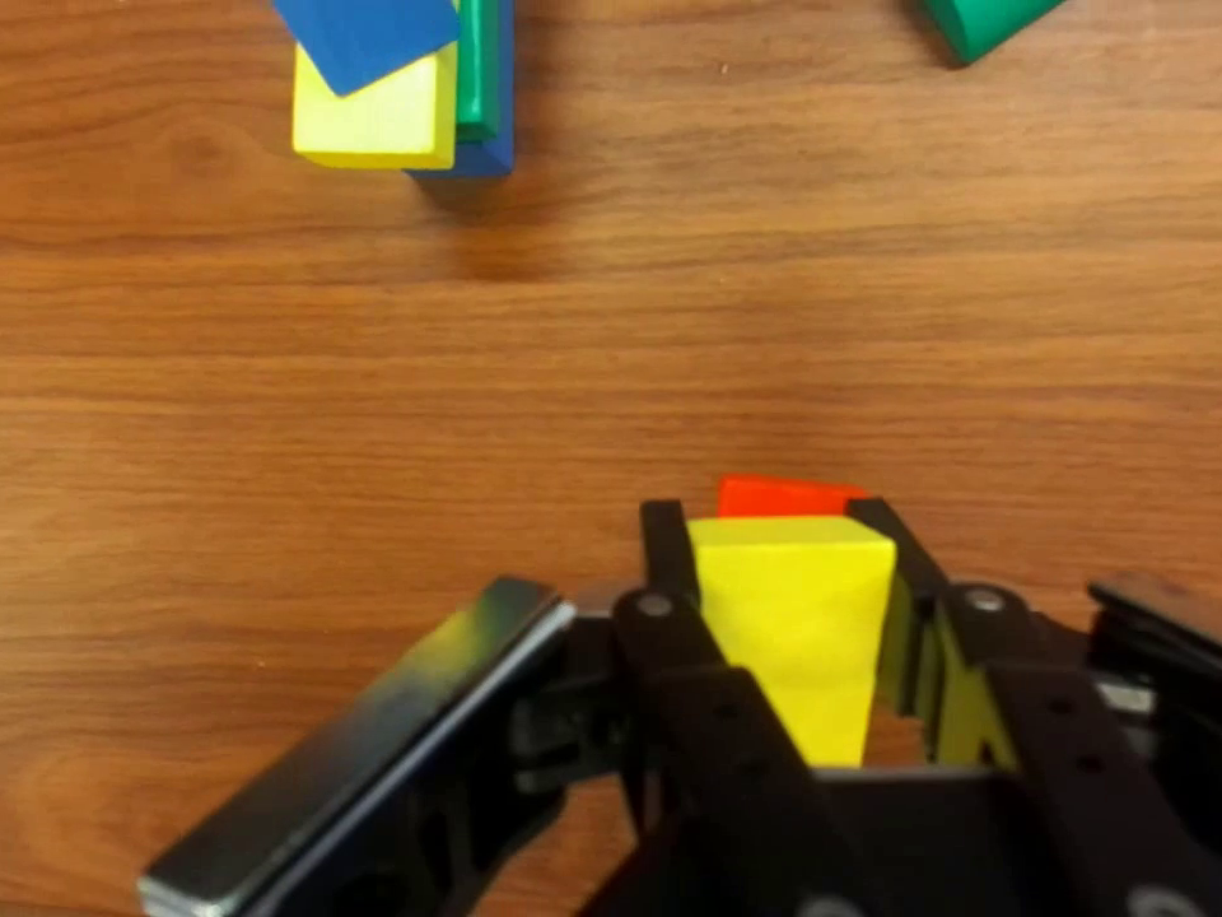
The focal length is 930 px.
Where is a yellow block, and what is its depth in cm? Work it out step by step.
Position in the image: (378, 129)
Opposite edges: (294, 106), (455, 106)
Size in the image = 455 - 294 = 161 px
Real size ≈ 3.3 cm
Depth = focal length · real size / size in the image = 930 · 3.3 / 161 = 19.1 cm
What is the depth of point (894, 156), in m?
0.240
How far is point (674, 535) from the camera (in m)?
0.151
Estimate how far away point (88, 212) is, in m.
0.276
